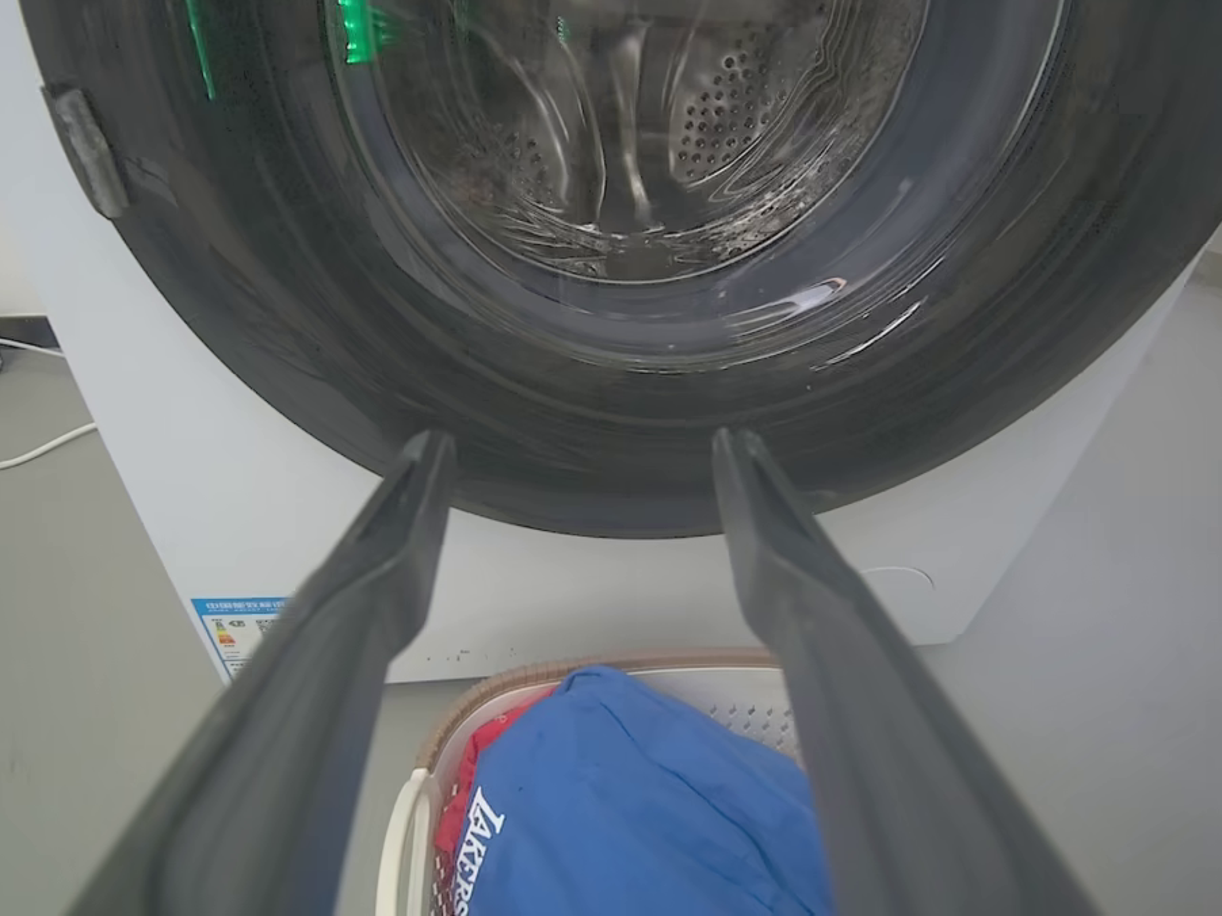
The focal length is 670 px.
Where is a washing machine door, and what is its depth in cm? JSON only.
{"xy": [274, 281], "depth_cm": 28.3}
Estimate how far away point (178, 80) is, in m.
0.238
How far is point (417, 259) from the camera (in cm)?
31.8
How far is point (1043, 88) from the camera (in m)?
0.284
